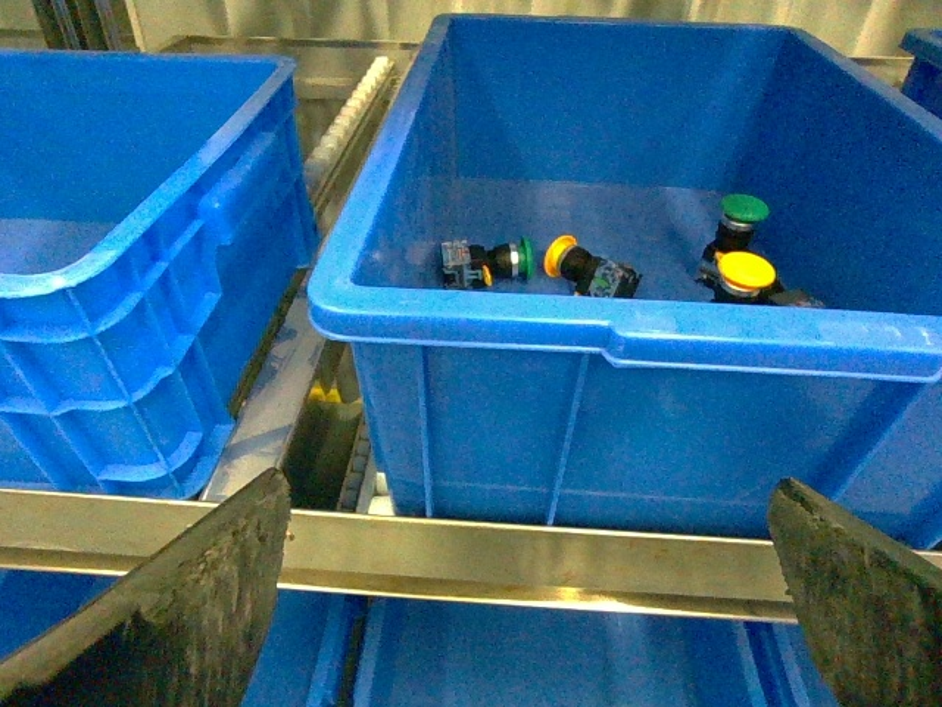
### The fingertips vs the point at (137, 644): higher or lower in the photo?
Higher

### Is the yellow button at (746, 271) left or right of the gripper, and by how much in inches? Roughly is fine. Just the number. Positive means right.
8

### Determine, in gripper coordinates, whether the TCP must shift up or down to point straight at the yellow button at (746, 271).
down

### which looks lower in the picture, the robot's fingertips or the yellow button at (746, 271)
The robot's fingertips

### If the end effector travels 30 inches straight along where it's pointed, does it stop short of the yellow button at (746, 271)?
No

